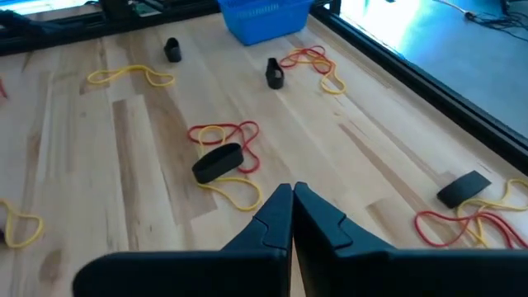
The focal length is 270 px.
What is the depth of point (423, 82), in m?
0.376
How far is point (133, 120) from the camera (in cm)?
36.0
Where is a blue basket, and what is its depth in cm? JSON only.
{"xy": [261, 20], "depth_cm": 44.4}
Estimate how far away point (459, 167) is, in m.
0.300
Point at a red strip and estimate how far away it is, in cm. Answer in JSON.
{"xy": [226, 124], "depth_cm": 34.9}
